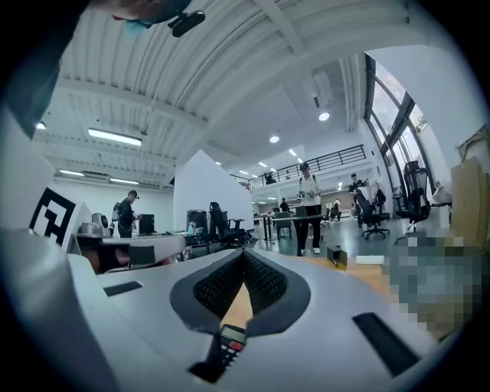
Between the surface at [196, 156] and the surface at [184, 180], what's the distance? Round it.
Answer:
4 ft
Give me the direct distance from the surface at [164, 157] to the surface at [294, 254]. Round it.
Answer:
14 ft
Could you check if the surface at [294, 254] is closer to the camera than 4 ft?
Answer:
No
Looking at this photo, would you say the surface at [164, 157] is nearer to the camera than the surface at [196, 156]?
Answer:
Yes
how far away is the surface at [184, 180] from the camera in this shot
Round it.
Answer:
10 ft
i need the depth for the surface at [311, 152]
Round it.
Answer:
18 ft
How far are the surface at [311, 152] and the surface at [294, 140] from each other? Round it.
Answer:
4 ft
